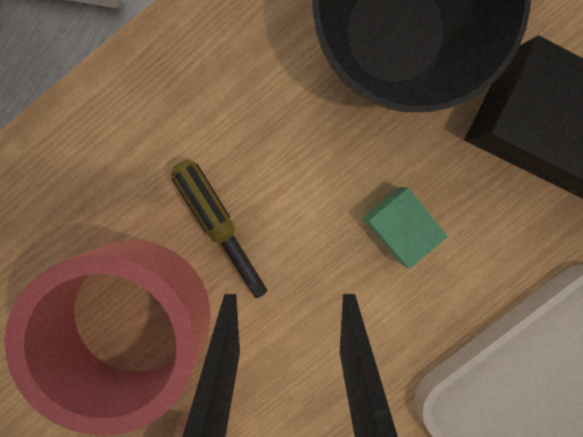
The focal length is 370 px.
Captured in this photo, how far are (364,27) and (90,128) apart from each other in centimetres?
17.4

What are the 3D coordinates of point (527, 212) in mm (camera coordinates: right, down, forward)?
(151, -4, 242)

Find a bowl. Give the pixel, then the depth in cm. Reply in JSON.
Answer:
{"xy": [419, 37], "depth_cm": 22.3}

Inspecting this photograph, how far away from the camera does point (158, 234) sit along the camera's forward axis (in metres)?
0.230

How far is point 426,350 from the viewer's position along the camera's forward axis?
24.7 cm

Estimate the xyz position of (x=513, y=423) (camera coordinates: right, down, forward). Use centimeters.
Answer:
(14.8, 13.7, 25.2)

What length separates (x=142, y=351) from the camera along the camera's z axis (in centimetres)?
23.7

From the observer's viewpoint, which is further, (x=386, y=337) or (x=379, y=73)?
(x=386, y=337)

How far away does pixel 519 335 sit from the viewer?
246 millimetres

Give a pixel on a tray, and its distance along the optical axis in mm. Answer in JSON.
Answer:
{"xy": [525, 378], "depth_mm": 250}

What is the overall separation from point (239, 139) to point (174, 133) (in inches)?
1.54

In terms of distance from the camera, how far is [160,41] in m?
0.219

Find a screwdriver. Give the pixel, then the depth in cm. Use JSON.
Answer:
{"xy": [214, 220], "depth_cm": 21.4}

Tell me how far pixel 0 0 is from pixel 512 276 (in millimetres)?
355

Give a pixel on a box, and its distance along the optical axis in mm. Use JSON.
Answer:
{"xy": [546, 118], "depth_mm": 207}

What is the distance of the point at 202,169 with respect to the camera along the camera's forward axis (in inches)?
8.96

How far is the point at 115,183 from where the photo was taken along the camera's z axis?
226 mm

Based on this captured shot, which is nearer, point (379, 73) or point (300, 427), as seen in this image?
point (379, 73)

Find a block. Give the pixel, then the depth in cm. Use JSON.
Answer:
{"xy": [405, 227], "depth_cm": 22.0}

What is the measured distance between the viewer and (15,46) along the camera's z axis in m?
0.215

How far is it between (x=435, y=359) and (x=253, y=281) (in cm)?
13.3
